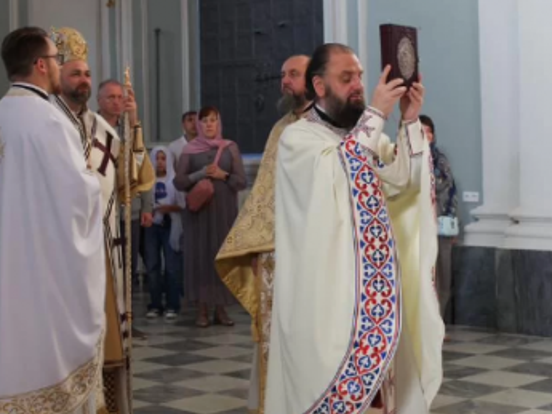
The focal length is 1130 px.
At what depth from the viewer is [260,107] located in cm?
1151

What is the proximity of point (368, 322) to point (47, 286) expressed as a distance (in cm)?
127

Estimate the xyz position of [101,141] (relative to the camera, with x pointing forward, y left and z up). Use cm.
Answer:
(510, 78, 30)

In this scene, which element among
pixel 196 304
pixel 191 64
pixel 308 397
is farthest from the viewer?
pixel 191 64

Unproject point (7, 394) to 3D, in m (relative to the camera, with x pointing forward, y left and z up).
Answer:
(4.19, 0.98, -0.68)

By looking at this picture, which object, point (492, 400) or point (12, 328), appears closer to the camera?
point (12, 328)

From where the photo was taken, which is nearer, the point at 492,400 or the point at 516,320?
the point at 492,400

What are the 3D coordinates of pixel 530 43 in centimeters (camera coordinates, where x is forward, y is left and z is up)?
(795, -181, 116)

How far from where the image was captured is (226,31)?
470 inches

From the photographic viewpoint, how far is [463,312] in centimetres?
843

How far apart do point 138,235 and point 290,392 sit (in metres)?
6.91

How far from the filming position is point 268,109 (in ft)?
37.5

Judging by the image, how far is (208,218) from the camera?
8899 millimetres

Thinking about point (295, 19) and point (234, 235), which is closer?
point (234, 235)

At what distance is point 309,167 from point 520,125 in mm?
4576

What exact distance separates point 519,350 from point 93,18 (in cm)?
694

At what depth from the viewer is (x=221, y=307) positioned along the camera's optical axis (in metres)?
8.92

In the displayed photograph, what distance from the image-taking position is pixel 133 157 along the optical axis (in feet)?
18.4

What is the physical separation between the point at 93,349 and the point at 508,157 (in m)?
4.71

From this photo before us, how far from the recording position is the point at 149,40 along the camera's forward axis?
40.5ft

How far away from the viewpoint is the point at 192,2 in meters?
12.4

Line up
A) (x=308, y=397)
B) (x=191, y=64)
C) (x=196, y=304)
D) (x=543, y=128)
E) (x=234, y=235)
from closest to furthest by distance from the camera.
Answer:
(x=308, y=397) < (x=234, y=235) < (x=543, y=128) < (x=196, y=304) < (x=191, y=64)

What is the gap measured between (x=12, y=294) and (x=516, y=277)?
463 cm
